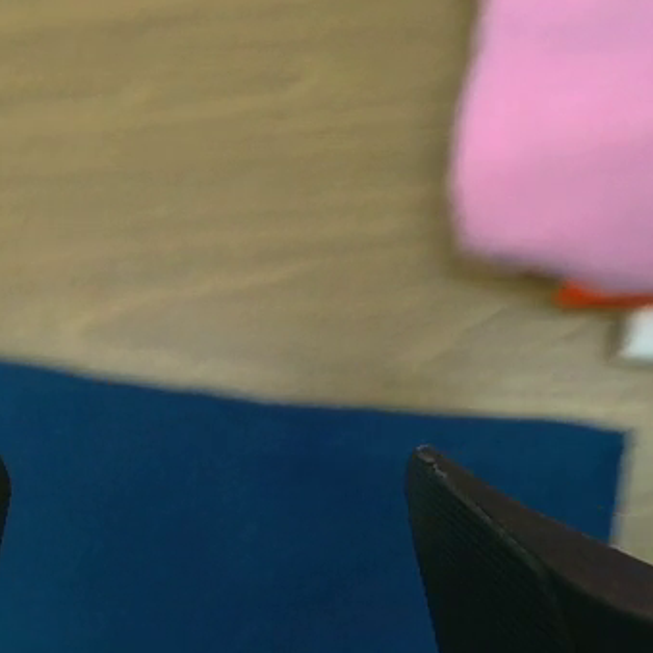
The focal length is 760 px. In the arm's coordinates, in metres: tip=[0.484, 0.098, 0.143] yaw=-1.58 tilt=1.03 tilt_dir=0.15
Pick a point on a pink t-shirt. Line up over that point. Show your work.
Pink t-shirt: at (648, 145)
Where the gripper would land: (305, 466)
Gap right in the picture ≈ 0.100 m
Gap up in the picture ≈ 0.078 m
Picture right, in the arm's axes = (cos(yaw), sin(yaw)) = (cos(-1.58), sin(-1.58)) = (-0.009, -1.000)
Picture up, in the arm's axes = (-sin(yaw), cos(yaw)) = (1.000, -0.009)
Move = gap right × picture right + gap up × picture up = 0.100 × (-0.009, -1.000) + 0.078 × (1.000, -0.009) = (0.077, -0.101) m
Target = tip + move = (0.484, 0.098) + (0.077, -0.101) = (0.561, -0.003) m
Distance to move = √(0.077² + (-0.101)²) = 0.127 m
Already lined up (within 0.02 m)? 0.127 ≥ 0.02, so no
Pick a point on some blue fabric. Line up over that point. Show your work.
Blue fabric: at (208, 652)
Where the gripper would land: (305, 466)
Gap right in the picture ≈ -0.036 m
Gap up in the picture ≈ -0.064 m
Picture right, in the arm's axes = (cos(yaw), sin(yaw)) = (cos(-1.58), sin(-1.58)) = (-0.009, -1.000)
Picture up, in the arm's axes = (-sin(yaw), cos(yaw)) = (1.000, -0.009)
Move = gap right × picture right + gap up × picture up = -0.036 × (-0.009, -1.000) + (-0.064) × (1.000, -0.009) = (-0.064, 0.037) m
Target = tip + move = (0.484, 0.098) + (-0.064, 0.037) = (0.420, 0.135) m
Distance to move = √((-0.064)² + 0.037²) = 0.074 m
Already lined up (within 0.02 m)? 0.074 ≥ 0.02, so no
